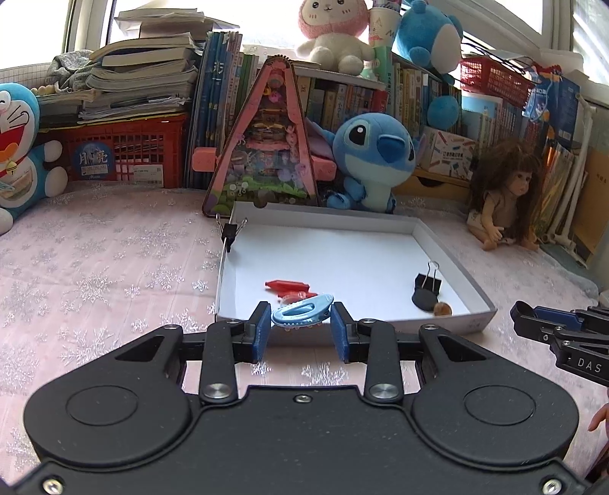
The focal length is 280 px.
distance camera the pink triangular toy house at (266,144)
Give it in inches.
15.9 in, roughly.
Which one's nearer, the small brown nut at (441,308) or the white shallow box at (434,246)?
Going with the small brown nut.
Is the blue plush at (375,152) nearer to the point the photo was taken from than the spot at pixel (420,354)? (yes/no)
No
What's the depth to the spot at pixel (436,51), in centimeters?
The camera is 47.4 cm from the spot at pixel (436,51).
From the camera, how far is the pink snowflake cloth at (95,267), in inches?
Estimated at 10.6 in.
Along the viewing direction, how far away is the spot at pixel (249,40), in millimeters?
550 mm, roughly.
